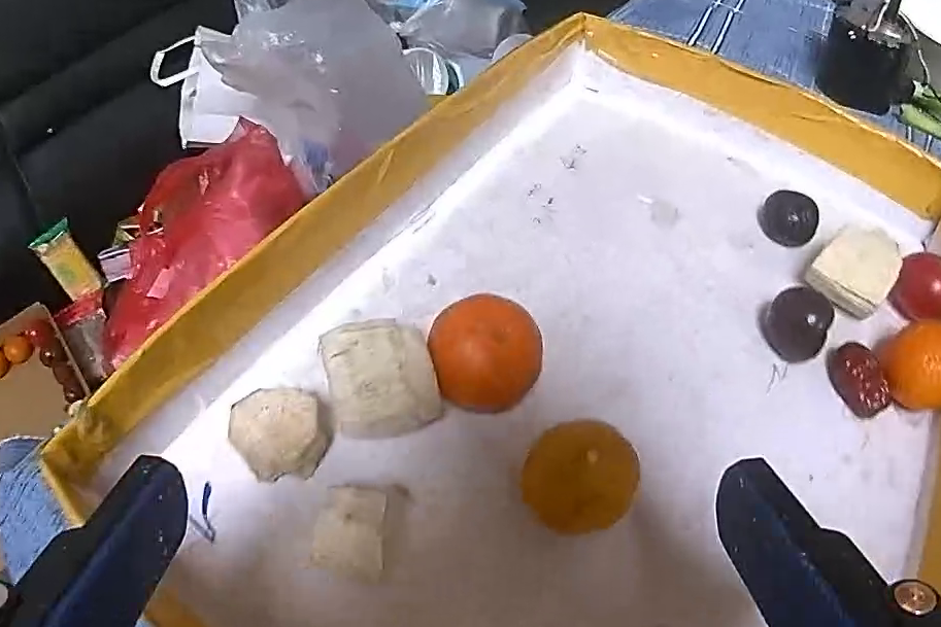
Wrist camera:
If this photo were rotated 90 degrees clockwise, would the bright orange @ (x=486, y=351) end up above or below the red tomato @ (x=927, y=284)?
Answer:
above
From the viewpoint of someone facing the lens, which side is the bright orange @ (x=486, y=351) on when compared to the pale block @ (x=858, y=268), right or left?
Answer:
right
